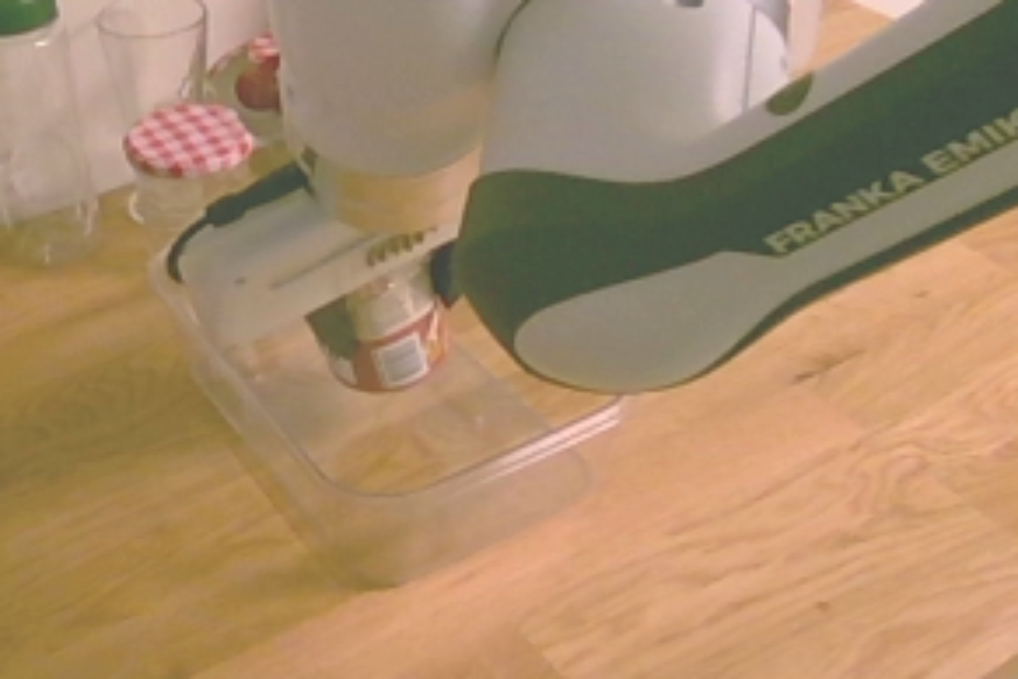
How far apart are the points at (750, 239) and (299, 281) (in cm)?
25.7
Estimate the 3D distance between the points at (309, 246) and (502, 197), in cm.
16.4
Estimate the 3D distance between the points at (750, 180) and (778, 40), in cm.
9.8
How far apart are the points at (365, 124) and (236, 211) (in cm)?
8.0
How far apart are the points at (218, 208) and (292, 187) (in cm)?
3.1
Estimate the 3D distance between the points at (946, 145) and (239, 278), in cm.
29.8
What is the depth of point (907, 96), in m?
0.330
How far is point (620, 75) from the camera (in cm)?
41.6
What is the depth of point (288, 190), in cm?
55.5
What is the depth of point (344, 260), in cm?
60.5
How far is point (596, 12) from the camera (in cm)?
43.0
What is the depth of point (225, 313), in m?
0.590
